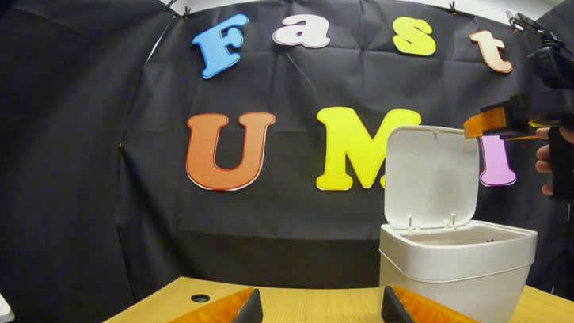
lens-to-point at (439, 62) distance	0.83 m
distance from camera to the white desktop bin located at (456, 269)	0.19 m
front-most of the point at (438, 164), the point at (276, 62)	the point at (438, 164)
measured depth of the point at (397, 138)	0.40 m
